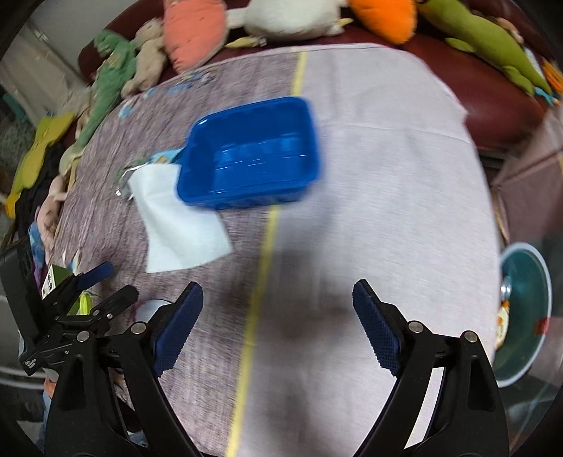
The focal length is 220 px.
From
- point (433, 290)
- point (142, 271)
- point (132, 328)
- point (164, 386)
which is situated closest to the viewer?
point (132, 328)

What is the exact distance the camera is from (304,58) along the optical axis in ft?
1.032

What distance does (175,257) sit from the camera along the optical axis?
234 mm

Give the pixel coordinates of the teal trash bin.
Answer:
[524,316]

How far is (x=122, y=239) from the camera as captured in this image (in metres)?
0.276

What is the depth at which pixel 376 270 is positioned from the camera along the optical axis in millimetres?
180

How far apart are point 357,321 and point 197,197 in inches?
7.24

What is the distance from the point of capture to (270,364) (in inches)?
6.83

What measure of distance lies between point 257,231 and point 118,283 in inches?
8.72

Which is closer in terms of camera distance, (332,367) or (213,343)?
(332,367)

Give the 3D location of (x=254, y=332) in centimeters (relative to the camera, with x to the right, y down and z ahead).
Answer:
(-2.3, 10.0, 18.7)

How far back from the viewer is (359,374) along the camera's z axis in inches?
5.95

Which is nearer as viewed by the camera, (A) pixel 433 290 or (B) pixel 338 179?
(A) pixel 433 290

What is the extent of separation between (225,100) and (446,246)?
0.382 m

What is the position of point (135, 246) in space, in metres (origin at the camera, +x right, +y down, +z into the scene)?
(-0.205, 0.028, 0.263)

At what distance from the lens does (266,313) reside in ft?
0.627

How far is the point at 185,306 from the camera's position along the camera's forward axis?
89 millimetres

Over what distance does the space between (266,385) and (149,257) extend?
0.694ft
